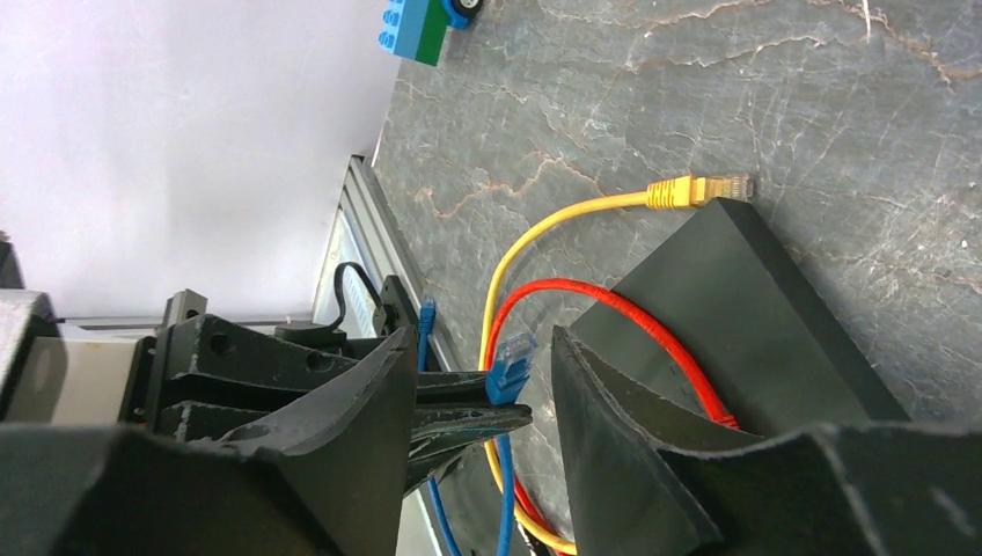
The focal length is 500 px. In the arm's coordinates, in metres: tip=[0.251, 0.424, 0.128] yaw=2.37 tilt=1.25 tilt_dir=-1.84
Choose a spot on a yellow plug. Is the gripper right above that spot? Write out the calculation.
Yellow plug: at (683, 191)
Going straight down, the gripper lands at: (672, 334)
Gap right in the picture ≈ -0.001 m
Gap up in the picture ≈ 0.062 m
Picture right, in the arm's axes = (cos(yaw), sin(yaw)) = (cos(2.37), sin(2.37)) = (-0.717, 0.697)
Picture up, in the arm's axes = (-sin(yaw), cos(yaw)) = (-0.697, -0.717)
Move = gap right × picture right + gap up × picture up = -0.001 × (-0.717, 0.697) + 0.062 × (-0.697, -0.717) = (-0.042, -0.045) m
Target = tip + move = (0.251, 0.424) + (-0.042, -0.045) = (0.209, 0.379) m
Distance to move = √((-0.042)² + (-0.045)²) = 0.062 m
Lined up (within 0.02 m)? 0.062 ≥ 0.02, so no
